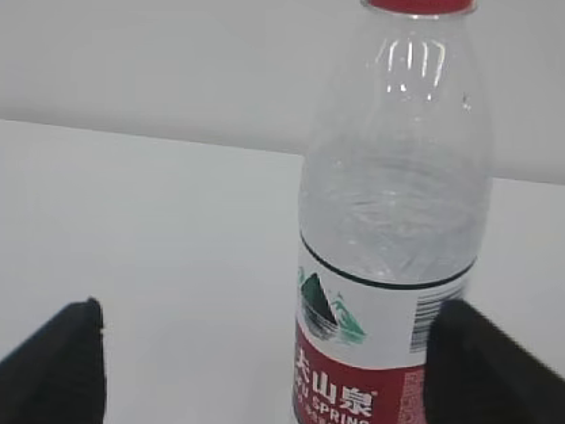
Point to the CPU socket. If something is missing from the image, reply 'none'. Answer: none
How far off is the point at (273, 359) from whoever took this picture? Answer: I'd say 0.35 m.
